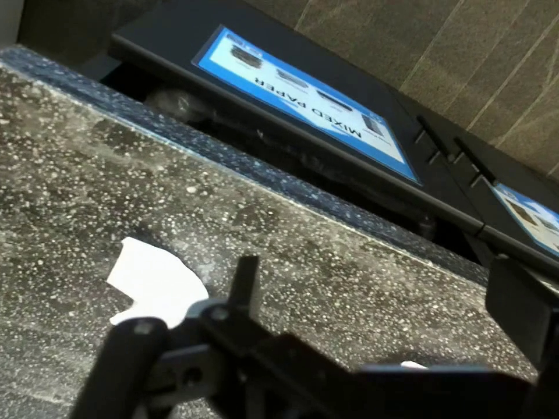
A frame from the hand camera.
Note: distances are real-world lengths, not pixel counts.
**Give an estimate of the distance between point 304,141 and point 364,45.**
The distance is about 0.640 m.

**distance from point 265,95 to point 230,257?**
Around 0.230 m, point to point.

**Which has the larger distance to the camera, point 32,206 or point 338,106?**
Point 338,106 is deeper.

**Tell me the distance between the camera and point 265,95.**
0.471 m from the camera.

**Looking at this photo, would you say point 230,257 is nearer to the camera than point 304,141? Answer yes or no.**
yes

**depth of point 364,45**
Looks like 0.980 m.

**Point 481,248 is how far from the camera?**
About 0.487 m from the camera.

